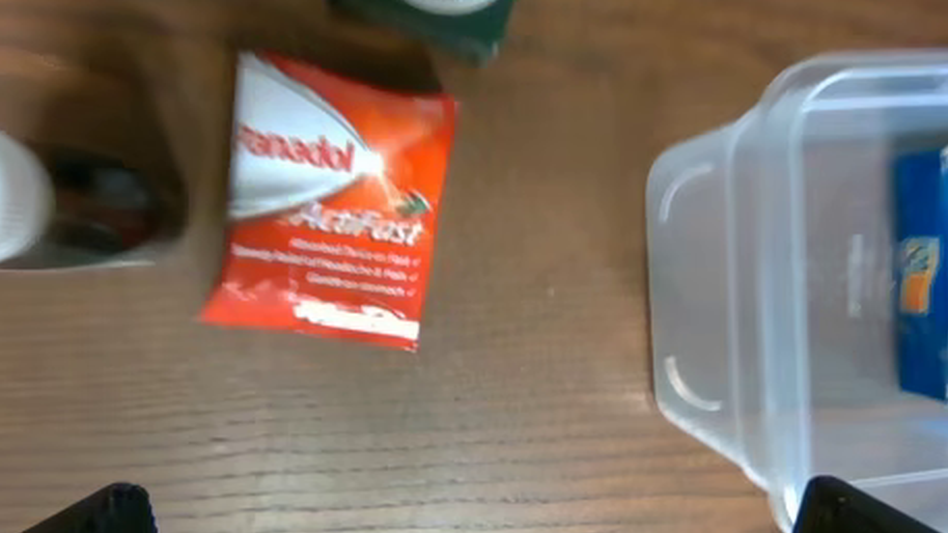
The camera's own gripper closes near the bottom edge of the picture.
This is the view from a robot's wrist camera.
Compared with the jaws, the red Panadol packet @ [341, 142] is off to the left.
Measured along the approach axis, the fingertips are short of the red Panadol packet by 13 centimeters.
